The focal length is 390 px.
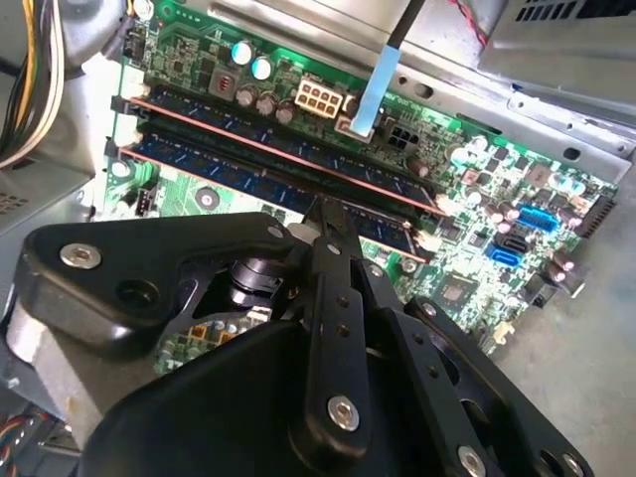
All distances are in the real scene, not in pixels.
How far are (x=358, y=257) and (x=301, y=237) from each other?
0.77 inches

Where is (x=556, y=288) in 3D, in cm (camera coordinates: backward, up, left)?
(-21.3, -2.8, -13.1)

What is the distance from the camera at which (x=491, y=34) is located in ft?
0.584

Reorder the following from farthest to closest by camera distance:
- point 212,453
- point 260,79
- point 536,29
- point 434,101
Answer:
point 434,101 → point 260,79 → point 536,29 → point 212,453

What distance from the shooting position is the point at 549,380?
20.7 cm

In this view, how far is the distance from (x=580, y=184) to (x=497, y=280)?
0.217 feet

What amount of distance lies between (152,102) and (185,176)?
0.048m

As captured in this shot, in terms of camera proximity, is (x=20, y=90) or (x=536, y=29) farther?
(x=20, y=90)

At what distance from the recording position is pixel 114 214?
0.204m

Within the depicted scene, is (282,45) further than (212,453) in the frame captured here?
Yes

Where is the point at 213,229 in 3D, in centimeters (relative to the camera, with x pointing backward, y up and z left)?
(-9.7, 0.2, 2.6)

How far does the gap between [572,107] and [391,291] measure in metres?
0.087

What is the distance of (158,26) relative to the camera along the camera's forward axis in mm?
163

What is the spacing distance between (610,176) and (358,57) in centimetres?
14.3

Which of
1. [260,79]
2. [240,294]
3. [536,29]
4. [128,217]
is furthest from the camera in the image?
[128,217]

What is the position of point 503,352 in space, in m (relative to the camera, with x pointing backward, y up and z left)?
(-0.243, -0.071, -0.116)

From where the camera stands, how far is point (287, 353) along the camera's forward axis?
7.9 cm

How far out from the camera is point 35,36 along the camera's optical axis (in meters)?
0.165

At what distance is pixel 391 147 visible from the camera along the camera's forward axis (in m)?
0.184

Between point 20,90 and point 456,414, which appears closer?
point 456,414

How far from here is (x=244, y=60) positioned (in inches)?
6.36

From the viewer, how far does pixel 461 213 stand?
0.668 ft

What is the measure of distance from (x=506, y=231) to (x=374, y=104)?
96mm
